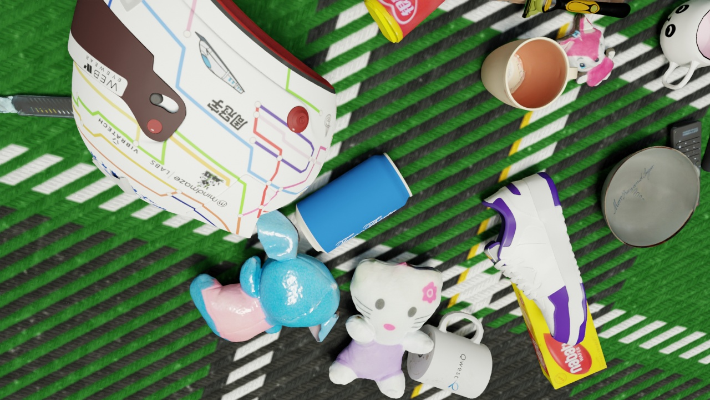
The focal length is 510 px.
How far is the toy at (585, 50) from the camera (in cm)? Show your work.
Opposite edges: (572, 22), (608, 76)
Real span ≈ 8.8 cm
Apparent span = √((608 - 572)² + (76 - 22)²) = 65 px
Distance from the camera = focal length · real span / apparent span = 510 · 8.8 / 65 = 69.0 cm
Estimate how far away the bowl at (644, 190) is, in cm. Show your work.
Opposite edges: (650, 147), (650, 246)
Real span ≈ 14.7 cm
Apparent span = 246 - 147 = 99 px
Distance from the camera = focal length · real span / apparent span = 510 · 14.7 / 99 = 75.7 cm
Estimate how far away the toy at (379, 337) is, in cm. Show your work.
Opposite edges: (420, 266), (388, 397)
Real span ≈ 19.4 cm
Apparent span = √((420 - 388)² + (397 - 266)²) = 135 px
Distance from the camera = focal length · real span / apparent span = 510 · 19.4 / 135 = 73.3 cm
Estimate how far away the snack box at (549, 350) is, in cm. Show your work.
Opposite edges: (518, 288), (553, 388)
Real span ≈ 16.6 cm
Apparent span = √((553 - 518)² + (388 - 288)²) = 106 px
Distance from the camera = focal length · real span / apparent span = 510 · 16.6 / 106 = 79.9 cm
